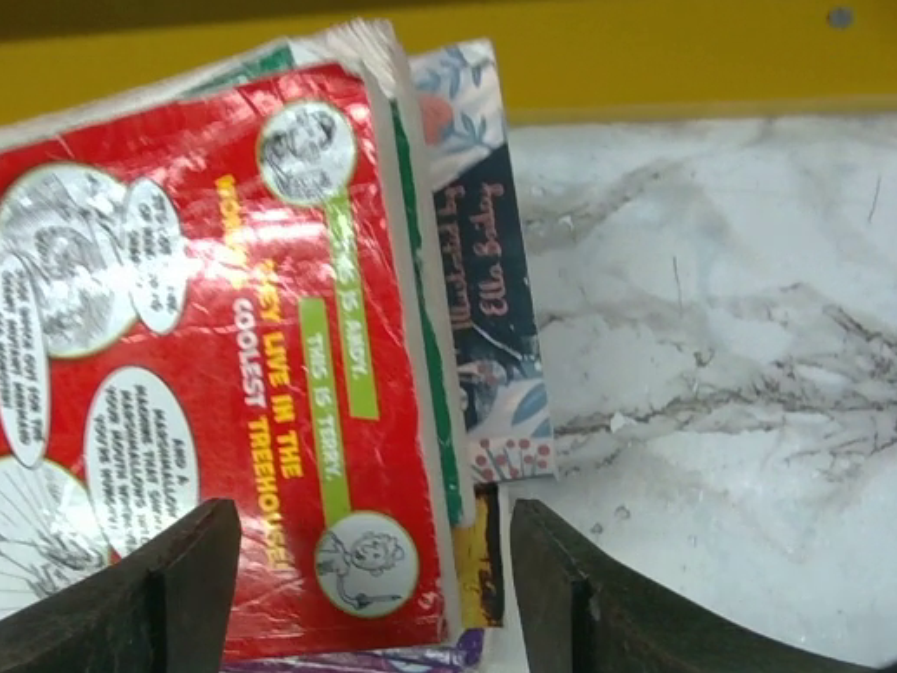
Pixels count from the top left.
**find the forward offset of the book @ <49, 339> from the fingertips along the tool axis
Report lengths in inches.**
Approximately 2.0 inches.

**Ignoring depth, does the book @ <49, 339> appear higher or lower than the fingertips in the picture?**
Higher.

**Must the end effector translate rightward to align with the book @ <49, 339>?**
Nope.

